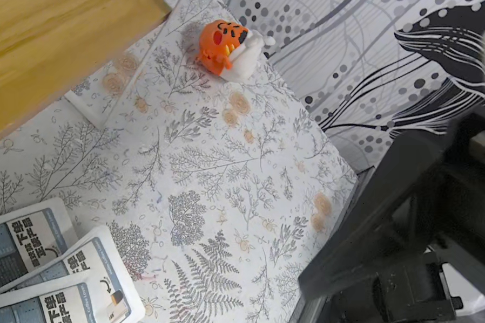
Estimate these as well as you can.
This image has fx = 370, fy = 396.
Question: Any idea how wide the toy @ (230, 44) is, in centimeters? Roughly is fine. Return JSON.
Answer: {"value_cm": 9}

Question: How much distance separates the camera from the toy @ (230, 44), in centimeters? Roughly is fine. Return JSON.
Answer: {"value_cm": 51}

